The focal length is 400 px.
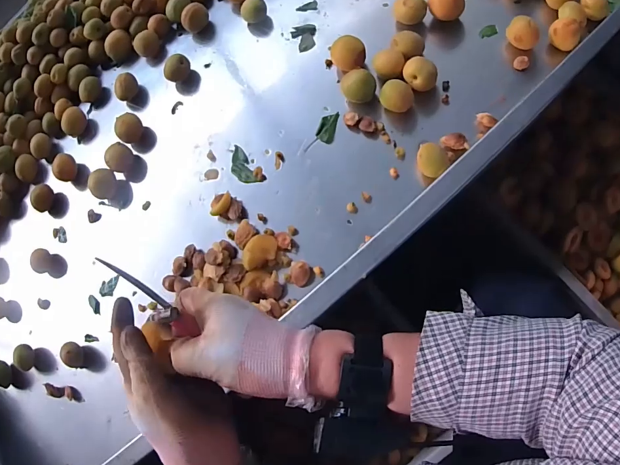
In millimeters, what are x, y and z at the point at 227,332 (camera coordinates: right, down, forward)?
(-63, 74, 289)

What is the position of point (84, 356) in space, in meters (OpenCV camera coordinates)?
(-0.325, 0.181, 0.489)

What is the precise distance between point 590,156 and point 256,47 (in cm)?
56.2

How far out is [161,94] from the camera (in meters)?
0.585

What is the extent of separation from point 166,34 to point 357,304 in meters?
0.543

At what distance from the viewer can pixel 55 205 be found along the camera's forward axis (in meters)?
0.573

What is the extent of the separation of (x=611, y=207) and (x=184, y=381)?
63.6cm

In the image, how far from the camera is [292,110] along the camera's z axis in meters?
0.509

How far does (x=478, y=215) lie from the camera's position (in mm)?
570

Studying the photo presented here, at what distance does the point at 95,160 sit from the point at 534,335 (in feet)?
2.161

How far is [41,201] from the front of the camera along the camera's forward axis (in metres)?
0.560

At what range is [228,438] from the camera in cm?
29.3

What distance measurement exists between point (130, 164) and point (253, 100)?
21.1cm

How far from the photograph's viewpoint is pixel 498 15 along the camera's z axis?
1.625ft

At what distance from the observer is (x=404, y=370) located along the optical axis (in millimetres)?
268

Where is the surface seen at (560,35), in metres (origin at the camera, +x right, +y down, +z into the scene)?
(0.334, -0.265, 0.420)

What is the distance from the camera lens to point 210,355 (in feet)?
0.916
